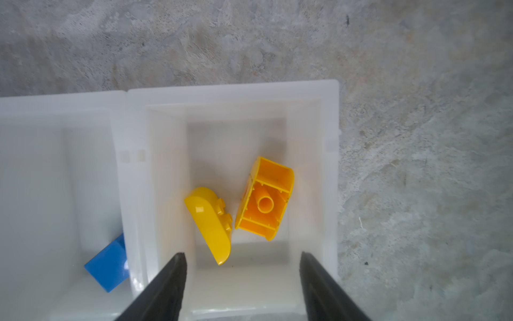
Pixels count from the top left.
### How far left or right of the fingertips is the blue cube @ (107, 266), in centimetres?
11.9 centimetres to the left

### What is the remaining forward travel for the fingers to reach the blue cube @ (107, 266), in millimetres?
about 42 millimetres

